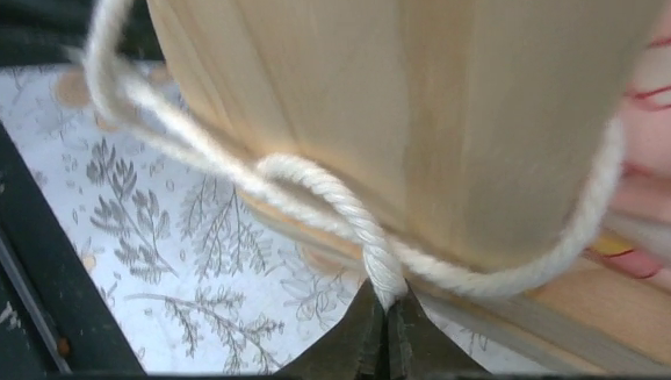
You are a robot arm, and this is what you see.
Q1. Give me the depth of pixel (x=648, y=73). A rough figure will do. Reply in plain English.
A1. Depth: 8 cm.

Q2. In this picture, how far from the camera is pixel (x=297, y=26)? A rough figure will do. Reply in plain English.
A2. I'd estimate 8 cm.

Q3. ok so pixel (x=17, y=277) and pixel (x=377, y=275), which one is further away from the camera in this shot
Reply in plain English.
A3. Pixel (x=17, y=277).

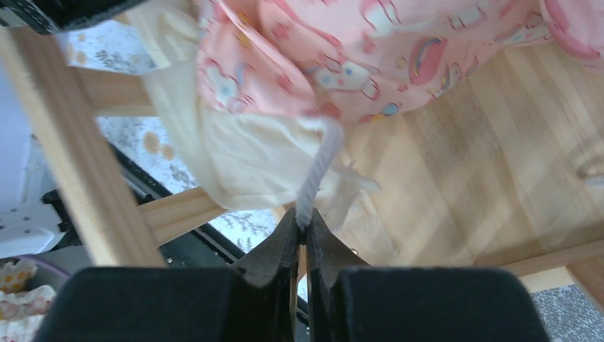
Q4. Give me the depth of pixel (x=583, y=274). A rough figure will do. Reply in plain English.
A4. Depth: 21 cm.

Q5. In this picture, how far from the camera is pixel (x=518, y=122)? A rough figure will do. Reply in plain English.
A5. I'd estimate 24 cm.

Q6. ok so pixel (x=568, y=219) and pixel (x=38, y=276), which one is further away from the camera in this shot
Reply in plain English.
A6. Pixel (x=38, y=276).

